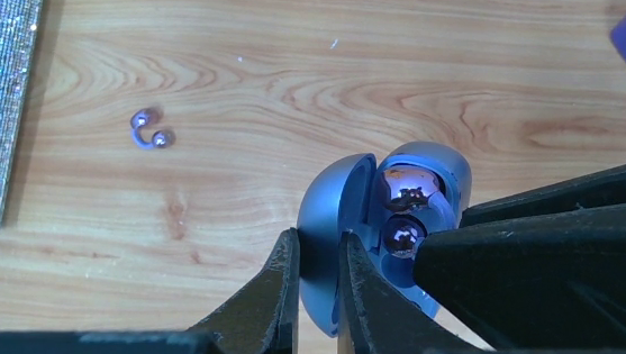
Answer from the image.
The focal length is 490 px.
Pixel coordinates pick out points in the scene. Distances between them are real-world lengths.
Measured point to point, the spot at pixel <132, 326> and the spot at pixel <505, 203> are 31.0 cm apart.
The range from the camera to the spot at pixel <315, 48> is 32.4 cm.
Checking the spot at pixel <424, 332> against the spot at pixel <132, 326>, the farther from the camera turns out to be the spot at pixel <132, 326>.
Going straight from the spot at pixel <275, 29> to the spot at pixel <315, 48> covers 3.0 cm.
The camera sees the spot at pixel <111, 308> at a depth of 35.1 cm.
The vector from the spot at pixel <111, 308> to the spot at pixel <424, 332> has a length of 32.6 cm.
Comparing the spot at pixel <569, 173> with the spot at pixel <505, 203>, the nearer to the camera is the spot at pixel <505, 203>.
